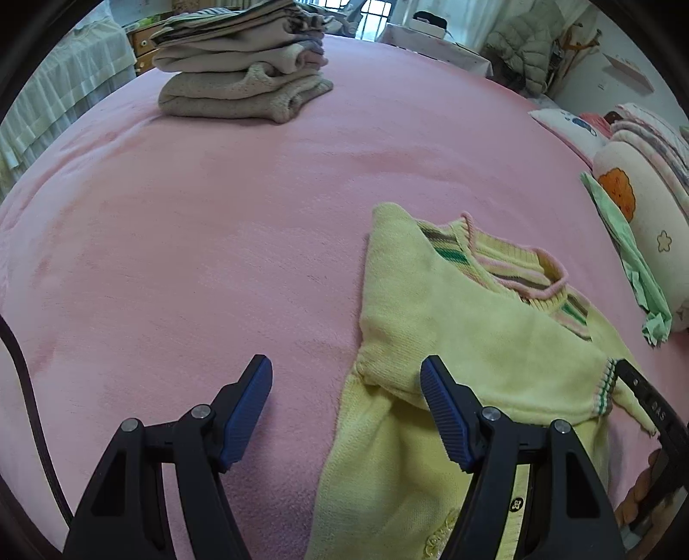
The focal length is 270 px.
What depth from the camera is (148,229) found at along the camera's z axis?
0.174 meters

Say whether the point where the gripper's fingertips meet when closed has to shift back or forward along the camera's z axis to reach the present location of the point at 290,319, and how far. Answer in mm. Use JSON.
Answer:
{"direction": "forward", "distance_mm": 35}

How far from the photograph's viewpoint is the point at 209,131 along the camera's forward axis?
0.257 m

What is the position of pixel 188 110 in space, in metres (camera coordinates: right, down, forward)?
(-0.223, -0.262, 0.267)

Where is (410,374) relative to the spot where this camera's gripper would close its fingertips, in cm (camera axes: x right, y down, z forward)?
(3.5, 0.8, 0.0)

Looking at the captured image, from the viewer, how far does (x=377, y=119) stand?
33.0 centimetres

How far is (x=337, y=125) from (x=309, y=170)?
11.7 centimetres

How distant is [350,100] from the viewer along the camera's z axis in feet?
1.158

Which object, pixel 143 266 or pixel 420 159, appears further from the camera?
pixel 420 159

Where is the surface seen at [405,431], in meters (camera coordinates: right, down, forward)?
(0.036, 0.081, 0.137)

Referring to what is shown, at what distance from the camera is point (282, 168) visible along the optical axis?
9.29 inches

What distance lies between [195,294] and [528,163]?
0.605m

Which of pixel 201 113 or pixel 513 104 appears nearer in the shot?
pixel 201 113

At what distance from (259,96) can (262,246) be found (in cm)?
23.1

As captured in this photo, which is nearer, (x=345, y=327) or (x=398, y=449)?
(x=398, y=449)

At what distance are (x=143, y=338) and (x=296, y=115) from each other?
1.066 ft

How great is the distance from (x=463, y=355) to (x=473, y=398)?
0.068 m

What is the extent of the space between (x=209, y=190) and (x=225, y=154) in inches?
2.44

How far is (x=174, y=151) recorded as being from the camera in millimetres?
228

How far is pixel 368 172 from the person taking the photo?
256mm

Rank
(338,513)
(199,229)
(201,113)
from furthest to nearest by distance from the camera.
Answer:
1. (201,113)
2. (199,229)
3. (338,513)

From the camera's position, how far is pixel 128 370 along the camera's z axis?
0.121 metres

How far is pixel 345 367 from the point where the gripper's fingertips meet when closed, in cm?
2.9

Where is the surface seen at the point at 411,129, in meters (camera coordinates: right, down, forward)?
(0.103, -0.245, 0.335)

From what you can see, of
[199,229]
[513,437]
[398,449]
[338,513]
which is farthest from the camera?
[199,229]

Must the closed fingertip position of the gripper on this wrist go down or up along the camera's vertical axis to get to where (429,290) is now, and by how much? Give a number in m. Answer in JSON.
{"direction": "up", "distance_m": 0.036}

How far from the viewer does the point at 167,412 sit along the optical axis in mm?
117
